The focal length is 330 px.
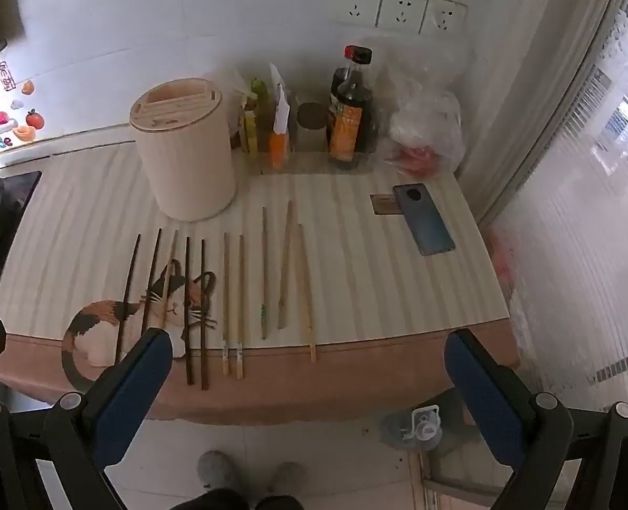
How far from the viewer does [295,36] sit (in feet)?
1.44

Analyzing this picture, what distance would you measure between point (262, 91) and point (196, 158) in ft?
0.54

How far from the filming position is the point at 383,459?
0.90 metres

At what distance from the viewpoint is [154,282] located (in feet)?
1.36

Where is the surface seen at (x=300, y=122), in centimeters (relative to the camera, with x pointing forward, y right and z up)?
(47.4, -2.1, 20.5)

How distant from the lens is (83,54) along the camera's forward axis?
38.0 centimetres

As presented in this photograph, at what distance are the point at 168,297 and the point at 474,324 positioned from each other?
432 mm

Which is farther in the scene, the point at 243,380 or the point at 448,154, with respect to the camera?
the point at 448,154

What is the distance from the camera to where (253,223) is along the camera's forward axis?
1.578 feet

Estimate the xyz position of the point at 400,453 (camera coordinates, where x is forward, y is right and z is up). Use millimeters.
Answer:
(911, 286, -665)

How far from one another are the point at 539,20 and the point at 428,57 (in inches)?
8.73

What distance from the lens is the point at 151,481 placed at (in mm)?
781

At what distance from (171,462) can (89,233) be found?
2.657 ft

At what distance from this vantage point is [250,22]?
1.339 ft

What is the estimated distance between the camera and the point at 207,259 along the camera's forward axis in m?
0.44

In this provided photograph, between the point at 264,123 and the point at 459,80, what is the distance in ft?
1.23

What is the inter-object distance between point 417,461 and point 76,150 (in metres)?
1.31

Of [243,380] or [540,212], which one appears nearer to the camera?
[243,380]

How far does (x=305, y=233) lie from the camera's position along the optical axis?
48.0cm

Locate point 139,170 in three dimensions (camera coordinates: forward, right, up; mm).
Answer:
(524, -322, 153)
